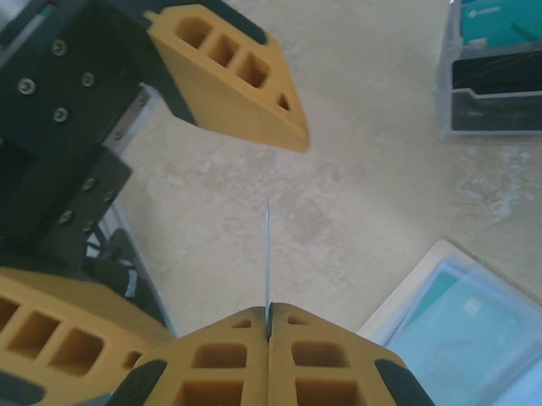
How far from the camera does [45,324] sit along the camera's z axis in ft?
0.29

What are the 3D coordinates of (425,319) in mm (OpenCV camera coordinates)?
(113, 86, 240)

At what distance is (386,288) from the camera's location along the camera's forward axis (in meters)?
0.27

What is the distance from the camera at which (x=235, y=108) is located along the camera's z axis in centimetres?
12.2

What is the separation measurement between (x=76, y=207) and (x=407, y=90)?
298mm

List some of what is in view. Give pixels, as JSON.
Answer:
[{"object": "card", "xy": [268, 254]}]

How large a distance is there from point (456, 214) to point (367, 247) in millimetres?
74

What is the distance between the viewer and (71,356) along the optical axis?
0.09 m

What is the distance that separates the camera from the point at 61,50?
10.3cm

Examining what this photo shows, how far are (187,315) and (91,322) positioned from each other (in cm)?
31.8

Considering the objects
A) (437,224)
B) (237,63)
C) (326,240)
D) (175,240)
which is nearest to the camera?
(237,63)

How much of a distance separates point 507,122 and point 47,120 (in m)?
0.28

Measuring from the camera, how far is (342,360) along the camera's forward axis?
0.07m

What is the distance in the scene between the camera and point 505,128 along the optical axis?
24.5cm

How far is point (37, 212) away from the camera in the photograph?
12.2cm

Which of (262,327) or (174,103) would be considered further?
(174,103)

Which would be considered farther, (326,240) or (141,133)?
(141,133)

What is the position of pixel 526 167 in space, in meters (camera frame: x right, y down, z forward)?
(0.186, -0.024, 0.238)
